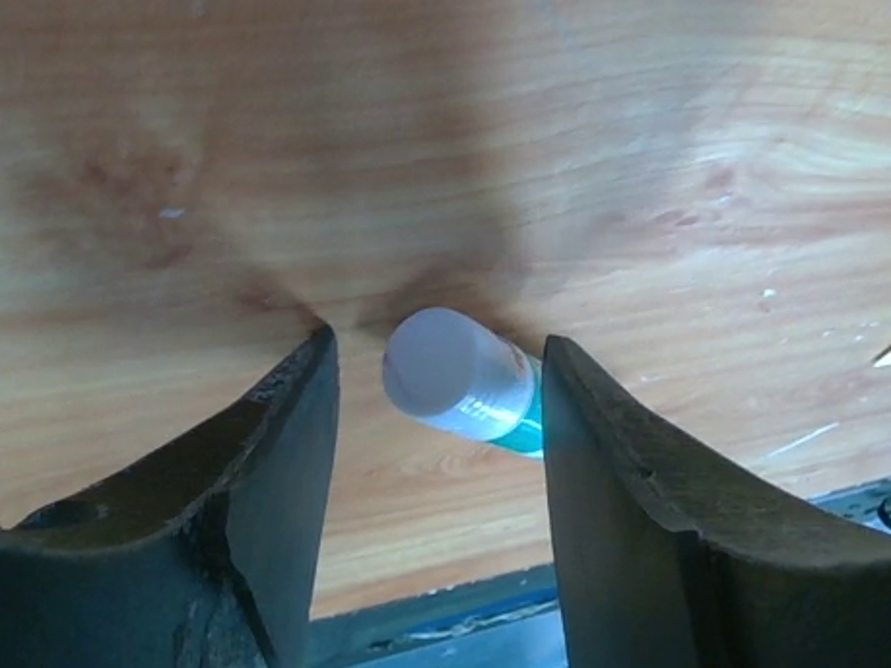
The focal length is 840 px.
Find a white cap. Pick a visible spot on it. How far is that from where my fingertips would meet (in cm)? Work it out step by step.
Where the fingertips would meet: pixel (438, 351), depth ≈ 14.9 cm
White cap: pixel (462, 375), depth ≈ 14.5 cm
Forward = object depth - fingertip depth = 14.5 - 14.9 = -0.4 cm
Right of the fingertips ≈ 0.4 cm
Down from the fingertips ≈ 0.4 cm
Total distance = √(forward² + right² + down²) = √((-0.4)² + 0.4² + 0.4²) = 0.7 cm
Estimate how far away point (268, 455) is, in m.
0.09
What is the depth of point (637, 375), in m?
0.21
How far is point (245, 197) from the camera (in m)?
0.11
